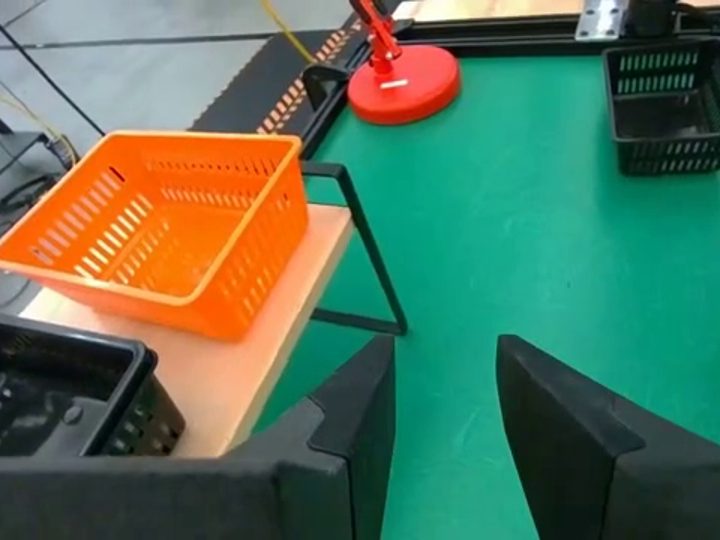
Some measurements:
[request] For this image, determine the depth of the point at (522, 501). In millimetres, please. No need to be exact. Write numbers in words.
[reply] Three hundred fifteen millimetres.
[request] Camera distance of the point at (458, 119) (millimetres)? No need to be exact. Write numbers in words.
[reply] Five hundred ninety-three millimetres.
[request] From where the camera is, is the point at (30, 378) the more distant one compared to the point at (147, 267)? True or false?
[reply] False.
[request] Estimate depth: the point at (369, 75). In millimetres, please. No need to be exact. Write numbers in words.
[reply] Six hundred fifty-five millimetres.
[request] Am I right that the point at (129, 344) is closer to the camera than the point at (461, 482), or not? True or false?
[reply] True.
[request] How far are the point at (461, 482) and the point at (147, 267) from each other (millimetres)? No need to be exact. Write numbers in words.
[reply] Two hundred sixty-four millimetres.
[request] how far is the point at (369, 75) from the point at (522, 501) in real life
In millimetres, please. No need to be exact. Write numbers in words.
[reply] Five hundred forty-six millimetres.
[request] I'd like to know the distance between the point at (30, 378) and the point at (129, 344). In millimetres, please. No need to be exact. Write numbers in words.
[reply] One hundred twenty-four millimetres.
